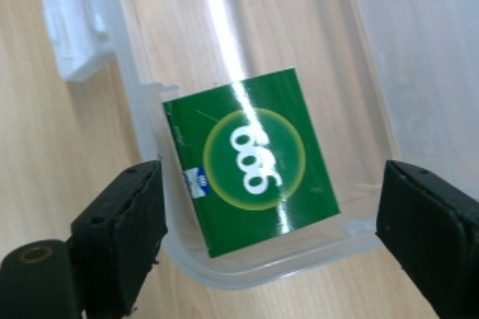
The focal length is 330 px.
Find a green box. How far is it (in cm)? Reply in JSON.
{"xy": [262, 192], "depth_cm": 17.1}
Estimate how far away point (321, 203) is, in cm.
17.5
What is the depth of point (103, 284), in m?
0.068
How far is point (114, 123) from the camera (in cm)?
24.2
